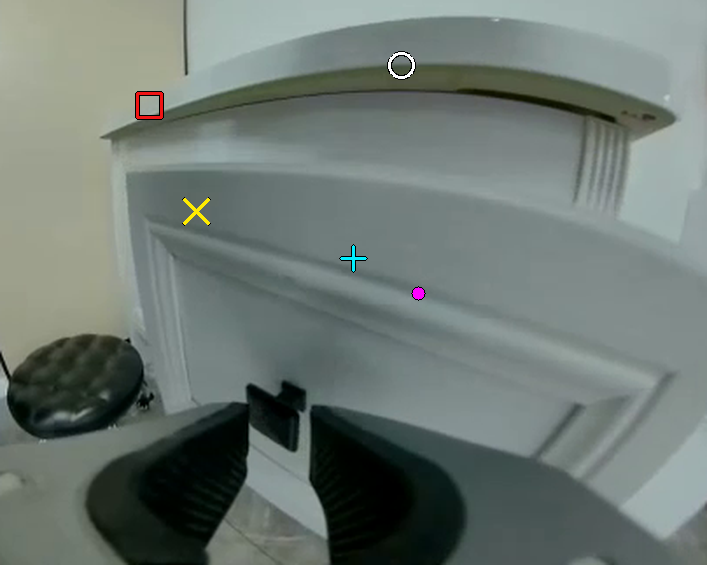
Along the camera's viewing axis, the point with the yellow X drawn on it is 8.6cm out.
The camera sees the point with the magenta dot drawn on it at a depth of 7.5cm.
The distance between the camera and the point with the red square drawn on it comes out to 32.9cm.
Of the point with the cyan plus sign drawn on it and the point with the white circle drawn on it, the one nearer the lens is the point with the cyan plus sign drawn on it.
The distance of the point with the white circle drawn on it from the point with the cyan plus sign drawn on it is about 22.1cm.
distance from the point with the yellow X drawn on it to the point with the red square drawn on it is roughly 48.5cm
